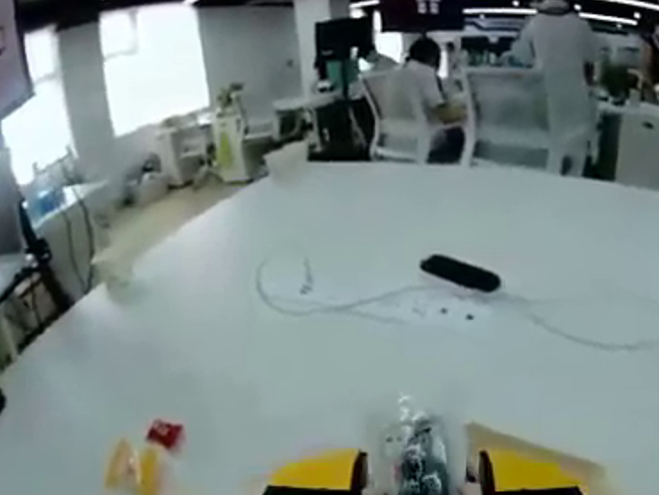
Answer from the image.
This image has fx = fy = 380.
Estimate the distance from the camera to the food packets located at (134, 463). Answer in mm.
284 mm
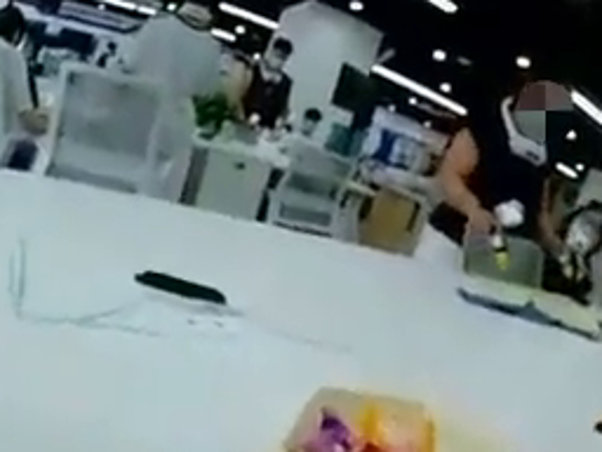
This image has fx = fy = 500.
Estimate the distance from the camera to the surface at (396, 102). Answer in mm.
5428 mm
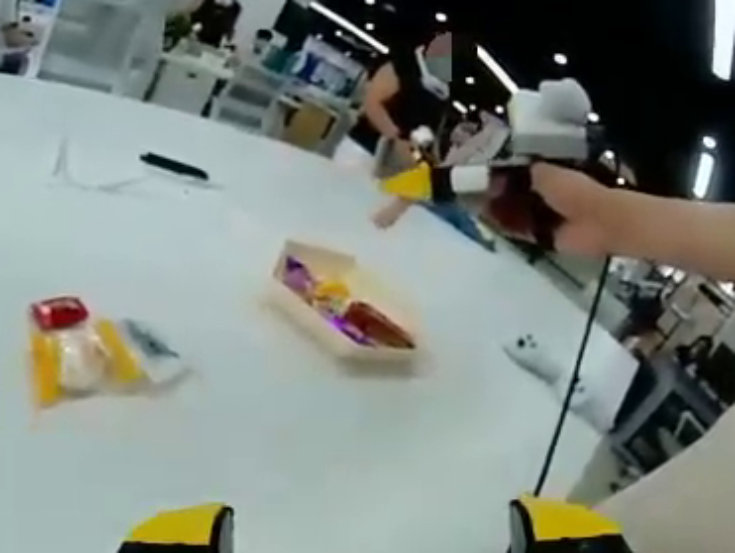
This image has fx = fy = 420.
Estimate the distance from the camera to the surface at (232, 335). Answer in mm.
353 mm
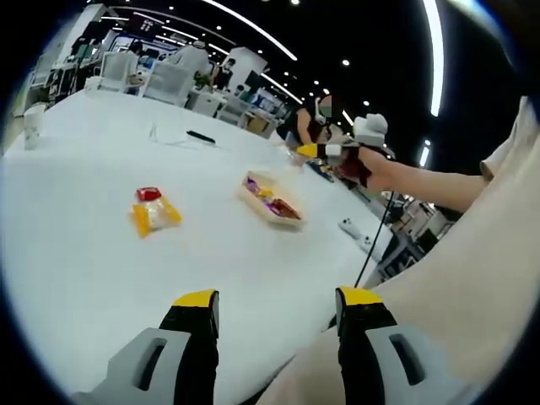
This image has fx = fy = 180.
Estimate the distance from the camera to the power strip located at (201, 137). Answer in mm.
575 mm
